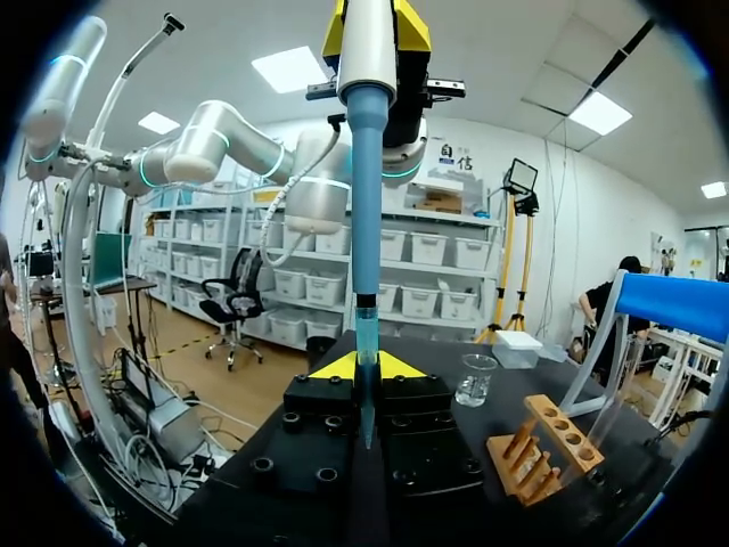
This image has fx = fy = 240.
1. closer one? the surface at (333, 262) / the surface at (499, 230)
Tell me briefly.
The closer one is the surface at (499, 230).
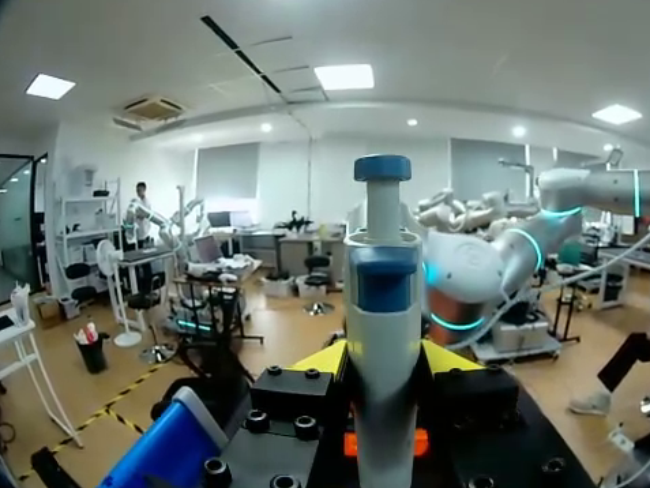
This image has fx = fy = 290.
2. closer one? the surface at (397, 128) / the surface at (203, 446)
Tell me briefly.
The closer one is the surface at (203, 446).
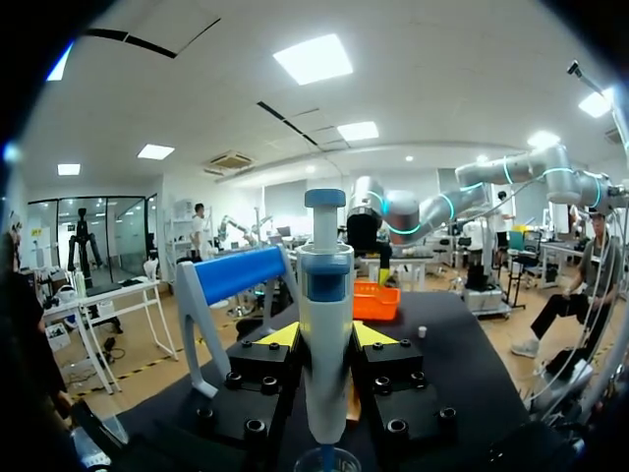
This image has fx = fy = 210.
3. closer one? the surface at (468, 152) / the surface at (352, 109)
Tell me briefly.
The closer one is the surface at (352, 109).
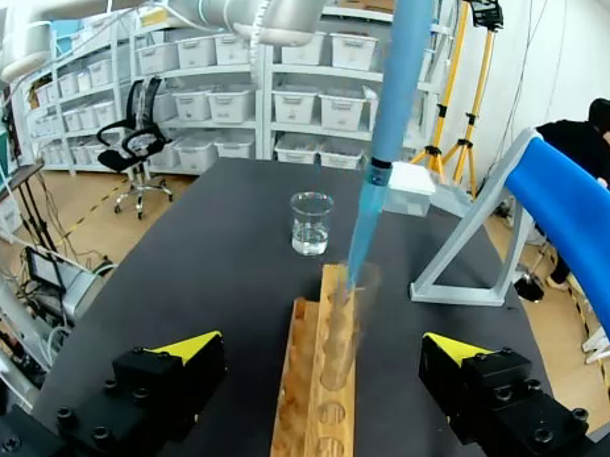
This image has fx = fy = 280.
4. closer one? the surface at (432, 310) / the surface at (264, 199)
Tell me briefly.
The closer one is the surface at (432, 310).
